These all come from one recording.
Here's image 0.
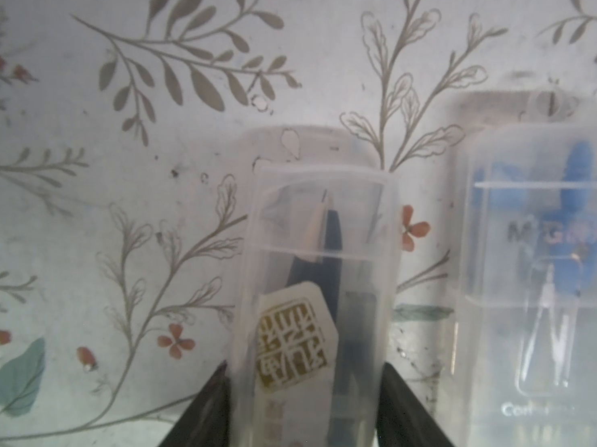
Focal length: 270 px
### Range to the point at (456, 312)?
0.086 metres

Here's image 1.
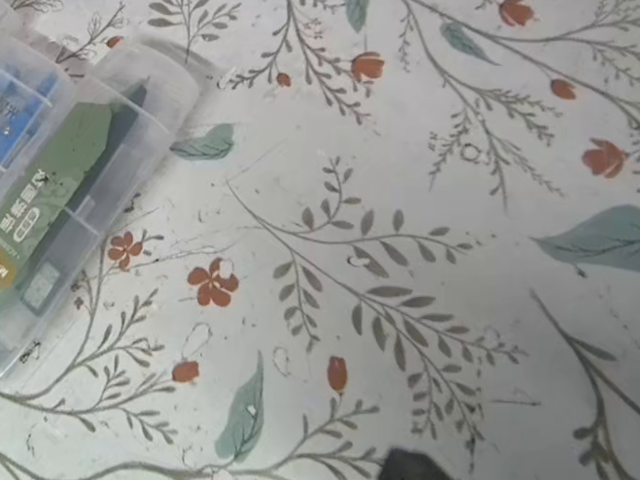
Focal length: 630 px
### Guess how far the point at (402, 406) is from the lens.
0.217 metres

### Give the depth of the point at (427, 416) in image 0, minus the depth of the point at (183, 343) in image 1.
-0.155 metres

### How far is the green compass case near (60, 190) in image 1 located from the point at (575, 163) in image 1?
0.175 metres

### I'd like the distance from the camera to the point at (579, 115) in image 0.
0.078 metres

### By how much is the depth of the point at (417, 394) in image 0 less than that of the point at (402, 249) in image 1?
0.137 metres

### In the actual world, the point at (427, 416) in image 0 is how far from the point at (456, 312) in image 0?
0.032 metres

